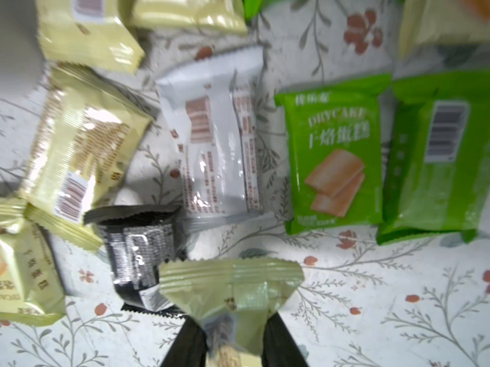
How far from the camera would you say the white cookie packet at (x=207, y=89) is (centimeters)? 10.7 centimeters
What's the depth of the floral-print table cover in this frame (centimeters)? 14.7 centimeters
